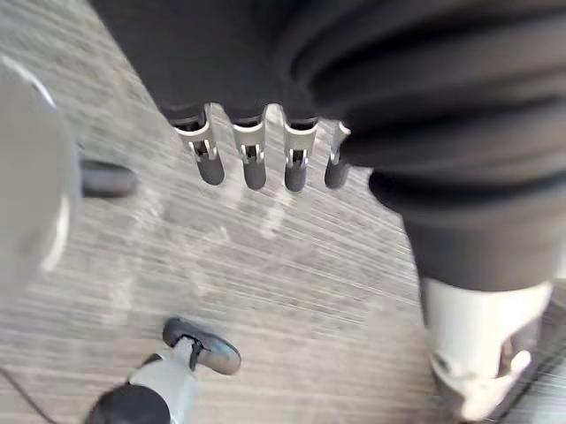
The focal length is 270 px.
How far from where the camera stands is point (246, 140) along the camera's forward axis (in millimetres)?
147

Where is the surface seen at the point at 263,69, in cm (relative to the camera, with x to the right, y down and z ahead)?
(-0.8, -3.9, 7.0)

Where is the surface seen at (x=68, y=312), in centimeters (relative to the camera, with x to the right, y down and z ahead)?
(-47.7, 19.6, 56.0)

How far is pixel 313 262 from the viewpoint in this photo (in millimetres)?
772

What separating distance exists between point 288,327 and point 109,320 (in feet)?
1.486

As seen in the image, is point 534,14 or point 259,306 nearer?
point 534,14

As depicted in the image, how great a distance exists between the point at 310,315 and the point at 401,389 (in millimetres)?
603

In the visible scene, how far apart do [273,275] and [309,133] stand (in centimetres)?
62.4

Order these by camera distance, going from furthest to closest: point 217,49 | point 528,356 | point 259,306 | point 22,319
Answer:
1. point 259,306
2. point 22,319
3. point 528,356
4. point 217,49

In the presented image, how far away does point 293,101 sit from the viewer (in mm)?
79

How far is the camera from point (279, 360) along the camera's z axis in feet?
2.629

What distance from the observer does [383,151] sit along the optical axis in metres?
0.065

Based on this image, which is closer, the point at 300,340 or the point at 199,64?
the point at 199,64

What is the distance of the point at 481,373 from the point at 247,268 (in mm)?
621

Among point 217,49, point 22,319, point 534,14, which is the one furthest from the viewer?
point 22,319

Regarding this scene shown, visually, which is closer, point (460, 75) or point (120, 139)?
point (460, 75)

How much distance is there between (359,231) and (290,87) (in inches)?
30.49

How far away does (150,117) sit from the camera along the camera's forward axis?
534mm

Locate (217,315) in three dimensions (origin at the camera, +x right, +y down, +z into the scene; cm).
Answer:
(-19.9, 25.0, 69.2)

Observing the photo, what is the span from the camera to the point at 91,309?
57.6 cm

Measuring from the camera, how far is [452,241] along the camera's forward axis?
0.242 feet

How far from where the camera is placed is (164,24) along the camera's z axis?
2.55 inches

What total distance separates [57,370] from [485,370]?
0.791m
